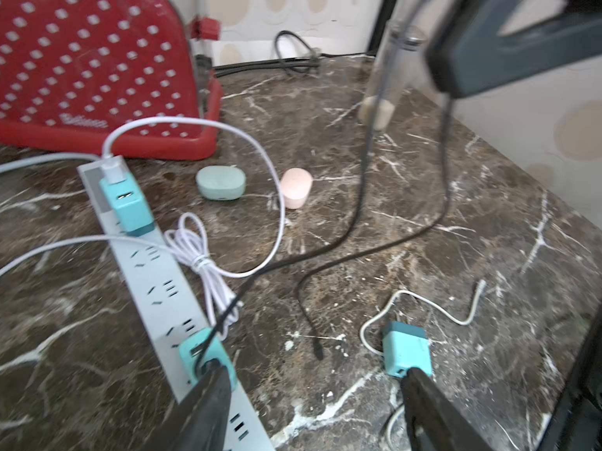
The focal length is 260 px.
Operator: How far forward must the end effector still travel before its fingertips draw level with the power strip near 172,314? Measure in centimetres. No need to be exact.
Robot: about 11 cm
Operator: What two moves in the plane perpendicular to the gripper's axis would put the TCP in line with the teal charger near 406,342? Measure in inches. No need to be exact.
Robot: right by 4 in, down by 5 in
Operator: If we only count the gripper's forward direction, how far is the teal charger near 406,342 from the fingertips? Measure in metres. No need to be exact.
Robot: about 0.13 m
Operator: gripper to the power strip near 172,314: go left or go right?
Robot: left
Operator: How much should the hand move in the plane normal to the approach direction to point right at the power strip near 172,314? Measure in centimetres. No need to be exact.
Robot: left by 12 cm, down by 8 cm
